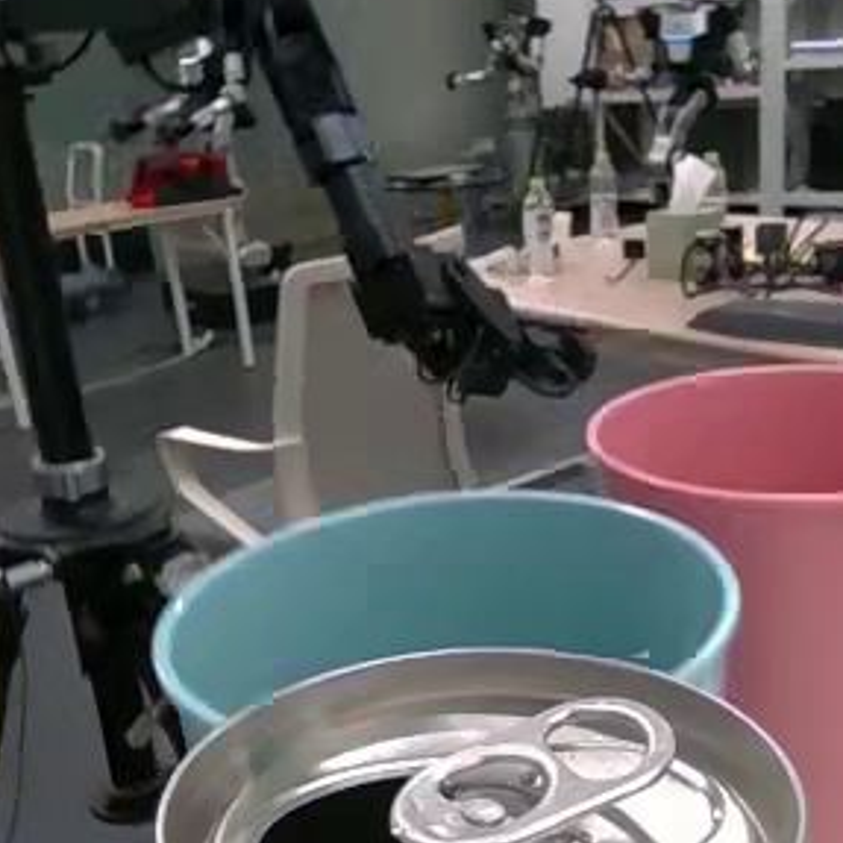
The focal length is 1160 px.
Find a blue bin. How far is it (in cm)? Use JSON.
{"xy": [453, 612], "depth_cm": 40.5}
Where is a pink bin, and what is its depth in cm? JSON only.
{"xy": [818, 624], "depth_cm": 39.3}
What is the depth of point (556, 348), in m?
0.76
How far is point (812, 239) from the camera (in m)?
2.47
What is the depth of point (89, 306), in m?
6.57
